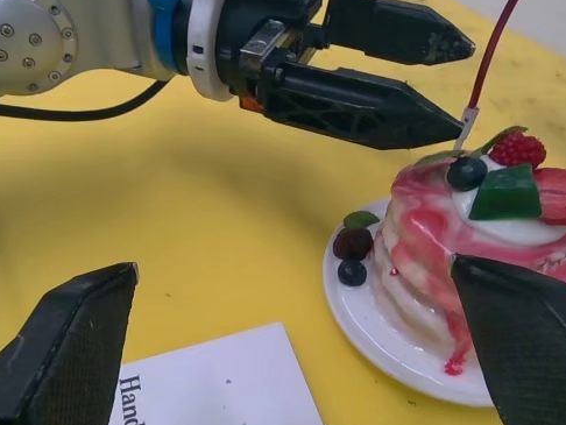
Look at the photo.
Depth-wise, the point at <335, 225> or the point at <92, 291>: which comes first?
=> The point at <92, 291>.
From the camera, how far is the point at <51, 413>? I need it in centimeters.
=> 5.9 centimetres.
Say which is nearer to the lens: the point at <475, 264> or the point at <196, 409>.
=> The point at <475, 264>.
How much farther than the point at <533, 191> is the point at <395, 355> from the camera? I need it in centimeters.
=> 3.7 centimetres.
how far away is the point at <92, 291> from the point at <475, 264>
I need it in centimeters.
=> 7.5 centimetres.
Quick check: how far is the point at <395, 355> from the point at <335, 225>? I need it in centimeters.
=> 8.8 centimetres.
